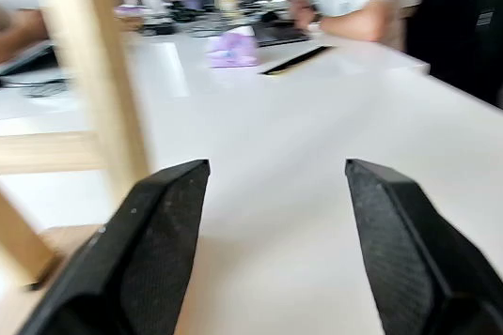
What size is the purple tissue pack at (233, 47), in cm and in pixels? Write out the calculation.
Real size ≈ 12.0 cm
Edges: (207, 50), (256, 45)
Size in pixels = sqrt((256 - 207)^2 + (50 - 45)^2) = 49 px
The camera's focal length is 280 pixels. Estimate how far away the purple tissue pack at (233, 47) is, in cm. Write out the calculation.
Distance = focal length * real size / size in pixels = 280 * 12.0 / 49 = 68.6 cm
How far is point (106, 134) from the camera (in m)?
0.164
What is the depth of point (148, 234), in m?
0.061
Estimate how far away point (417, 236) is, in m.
0.059
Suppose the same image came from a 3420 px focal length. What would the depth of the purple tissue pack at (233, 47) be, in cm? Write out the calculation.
Distance = focal length * real size / size in pixels = 3420 * 12.0 / 49 = 837.6 cm
